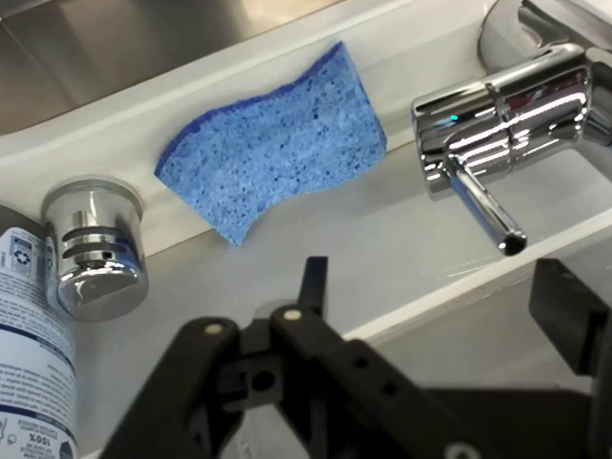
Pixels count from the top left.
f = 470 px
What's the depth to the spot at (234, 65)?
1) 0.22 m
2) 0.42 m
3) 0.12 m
1) 0.22 m
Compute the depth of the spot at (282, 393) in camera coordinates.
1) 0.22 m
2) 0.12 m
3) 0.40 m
2) 0.12 m
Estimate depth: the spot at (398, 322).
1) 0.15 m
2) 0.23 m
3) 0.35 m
2) 0.23 m
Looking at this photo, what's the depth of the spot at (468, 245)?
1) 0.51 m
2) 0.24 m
2) 0.24 m
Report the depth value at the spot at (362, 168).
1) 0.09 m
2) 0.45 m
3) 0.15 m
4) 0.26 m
4) 0.26 m
